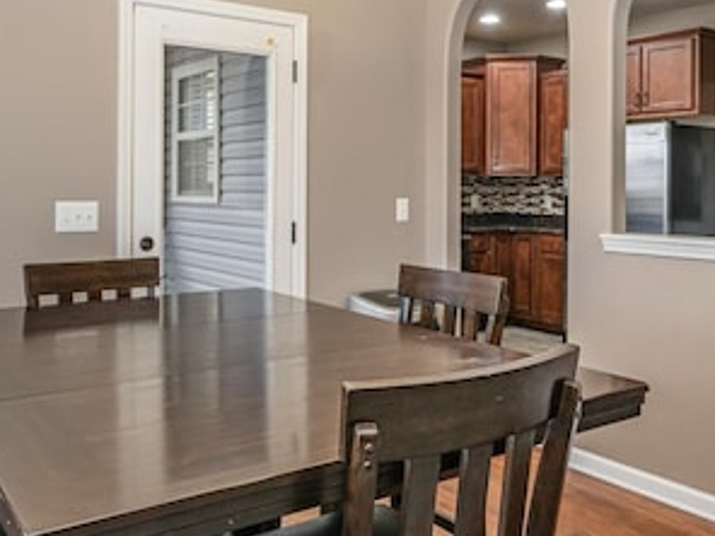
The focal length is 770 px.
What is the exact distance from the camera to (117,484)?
3.51 feet

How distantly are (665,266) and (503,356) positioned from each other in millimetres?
1582

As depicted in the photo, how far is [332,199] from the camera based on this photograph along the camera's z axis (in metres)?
3.78

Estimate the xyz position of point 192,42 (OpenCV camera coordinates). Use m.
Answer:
(-0.73, -0.99, 3.26)

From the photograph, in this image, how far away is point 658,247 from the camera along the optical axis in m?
3.15

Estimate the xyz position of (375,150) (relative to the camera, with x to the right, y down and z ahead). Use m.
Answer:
(0.09, -0.61, 3.91)

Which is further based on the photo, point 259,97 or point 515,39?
point 515,39

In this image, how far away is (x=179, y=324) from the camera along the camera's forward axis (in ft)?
7.26

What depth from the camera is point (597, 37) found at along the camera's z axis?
10.6ft

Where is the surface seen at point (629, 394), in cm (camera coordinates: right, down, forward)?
(53, 24, 155)

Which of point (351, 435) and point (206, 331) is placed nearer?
point (351, 435)

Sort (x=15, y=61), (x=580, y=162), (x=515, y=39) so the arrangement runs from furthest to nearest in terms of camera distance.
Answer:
(x=515, y=39) → (x=580, y=162) → (x=15, y=61)

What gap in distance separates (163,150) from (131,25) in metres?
0.54

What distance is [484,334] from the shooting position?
7.61 feet

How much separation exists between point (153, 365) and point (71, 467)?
0.61m

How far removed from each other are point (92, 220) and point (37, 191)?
25 centimetres

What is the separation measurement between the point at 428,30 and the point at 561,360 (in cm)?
312

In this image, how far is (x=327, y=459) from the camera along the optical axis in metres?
1.17

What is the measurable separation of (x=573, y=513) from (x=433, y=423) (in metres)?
2.25

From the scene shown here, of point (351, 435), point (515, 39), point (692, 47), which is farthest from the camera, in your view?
point (515, 39)

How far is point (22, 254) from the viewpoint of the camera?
9.66 feet

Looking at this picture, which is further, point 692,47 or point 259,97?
point 692,47

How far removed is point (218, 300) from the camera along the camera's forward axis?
104 inches
